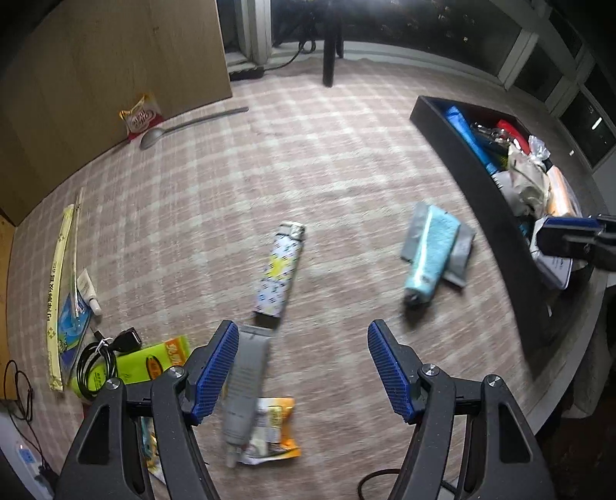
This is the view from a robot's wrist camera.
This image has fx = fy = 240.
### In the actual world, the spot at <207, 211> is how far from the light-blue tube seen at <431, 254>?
0.207 m

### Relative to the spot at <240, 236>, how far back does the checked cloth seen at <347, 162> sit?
0.032 m

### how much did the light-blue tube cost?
can't tell from the photo

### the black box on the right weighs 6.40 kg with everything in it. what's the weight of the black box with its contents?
it weighs 6.40 kg with everything in it.

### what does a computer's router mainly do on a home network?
passes data between devices and the internet

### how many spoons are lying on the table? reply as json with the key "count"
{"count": 1}

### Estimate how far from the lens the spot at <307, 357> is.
0.169 m

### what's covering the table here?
the table is covered with a pale brown and white checked cloth.

